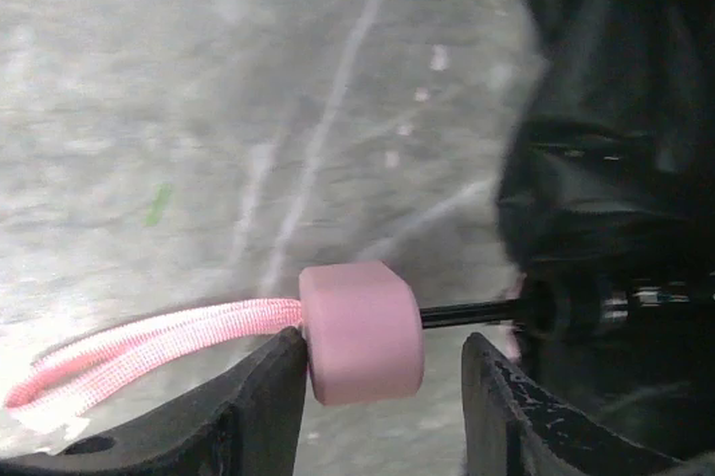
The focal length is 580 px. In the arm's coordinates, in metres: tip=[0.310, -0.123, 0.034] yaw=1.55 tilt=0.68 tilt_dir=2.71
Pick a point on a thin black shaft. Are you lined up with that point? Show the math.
Thin black shaft: at (498, 310)
Where the gripper would land if lowered vertically: (383, 340)
Offset right in the image ≈ 0.038 m
Offset up in the image ≈ 0.002 m
Image right, in the arm's axes = (cos(yaw), sin(yaw)) = (cos(1.55), sin(1.55)) = (0.021, 1.000)
Image up, in the arm's axes = (-sin(yaw), cos(yaw)) = (-1.000, 0.021)
Move = offset right × image right + offset up × image up = 0.038 × (0.021, 1.000) + 0.002 × (-1.000, 0.021) = (-0.001, 0.038) m
Target = tip + move = (0.310, -0.123) + (-0.001, 0.038) = (0.309, -0.085) m
Length of the move = √((-0.001)² + 0.038²) = 0.038 m
Lined up (within 0.02 m)? 0.038 ≥ 0.02, so no
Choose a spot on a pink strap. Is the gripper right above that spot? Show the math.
Pink strap: at (114, 355)
Where the gripper would land if lowered vertically: (383, 340)
Offset right in the image ≈ -0.069 m
Offset up in the image ≈ -0.008 m
Image right, in the arm's axes = (cos(yaw), sin(yaw)) = (cos(1.55), sin(1.55)) = (0.021, 1.000)
Image up, in the arm's axes = (-sin(yaw), cos(yaw)) = (-1.000, 0.021)
Move = offset right × image right + offset up × image up = -0.069 × (0.021, 1.000) + (-0.008) × (-1.000, 0.021) = (0.007, -0.069) m
Target = tip + move = (0.310, -0.123) + (0.007, -0.069) = (0.317, -0.192) m
Length of the move = √(0.007² + (-0.069)²) = 0.069 m
Lined up (within 0.02 m)? 0.069 ≥ 0.02, so no
